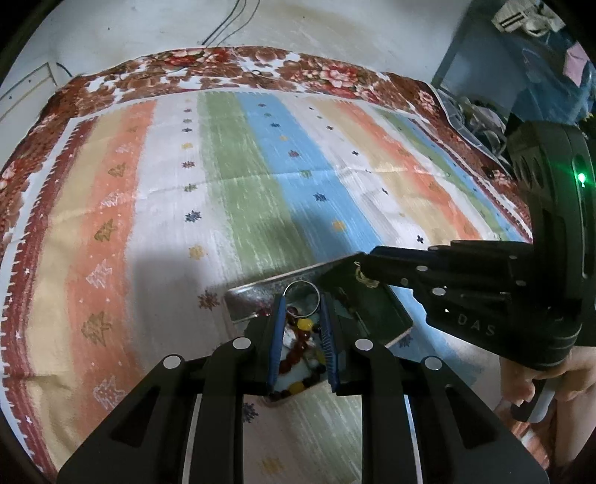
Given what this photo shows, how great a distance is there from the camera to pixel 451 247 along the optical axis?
0.476ft

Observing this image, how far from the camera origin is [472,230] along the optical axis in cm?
42.5

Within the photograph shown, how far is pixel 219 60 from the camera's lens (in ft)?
2.13

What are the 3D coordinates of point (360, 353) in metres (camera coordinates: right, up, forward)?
(0.021, -0.038, 0.074)

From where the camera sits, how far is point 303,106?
566 mm

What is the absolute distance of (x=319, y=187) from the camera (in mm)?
365

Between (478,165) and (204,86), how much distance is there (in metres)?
1.11

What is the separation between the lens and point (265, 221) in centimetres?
29.8

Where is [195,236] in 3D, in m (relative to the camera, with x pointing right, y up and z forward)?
(-0.128, 0.012, 0.256)

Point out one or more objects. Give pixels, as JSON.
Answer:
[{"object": "silver ring", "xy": [301, 298]}]

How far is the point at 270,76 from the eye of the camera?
0.68m

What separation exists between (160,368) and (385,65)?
1.45 metres

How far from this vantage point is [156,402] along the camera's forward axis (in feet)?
0.15

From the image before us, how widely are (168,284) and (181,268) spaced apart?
0.079 feet

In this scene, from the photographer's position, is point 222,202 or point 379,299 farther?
point 222,202

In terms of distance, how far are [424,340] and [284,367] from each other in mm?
175

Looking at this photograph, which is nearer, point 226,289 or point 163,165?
point 226,289

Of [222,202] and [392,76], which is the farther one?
[392,76]
